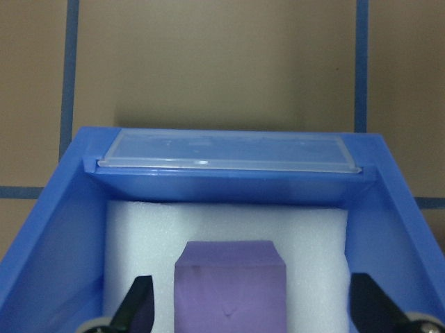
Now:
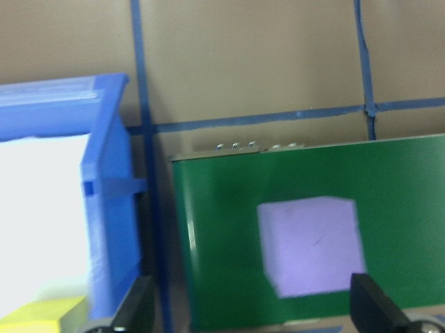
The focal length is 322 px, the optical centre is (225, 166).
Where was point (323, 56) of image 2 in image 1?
out of view
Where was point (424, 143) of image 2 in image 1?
out of view
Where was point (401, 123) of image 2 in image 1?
out of view
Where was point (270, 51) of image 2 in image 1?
out of view
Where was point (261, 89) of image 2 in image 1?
out of view
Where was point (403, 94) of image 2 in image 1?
out of view
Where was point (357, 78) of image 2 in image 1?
out of view
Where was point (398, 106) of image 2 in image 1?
out of view
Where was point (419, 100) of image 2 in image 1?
out of view
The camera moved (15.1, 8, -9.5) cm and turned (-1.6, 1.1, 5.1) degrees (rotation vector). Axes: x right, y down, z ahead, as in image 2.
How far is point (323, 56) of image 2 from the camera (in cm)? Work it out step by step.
Match in image 1: out of view, so can't triangulate
Estimated depth ≈ 34.8 cm
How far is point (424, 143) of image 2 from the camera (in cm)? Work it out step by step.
Match in image 1: out of view, so can't triangulate
Estimated depth ≈ 27.6 cm
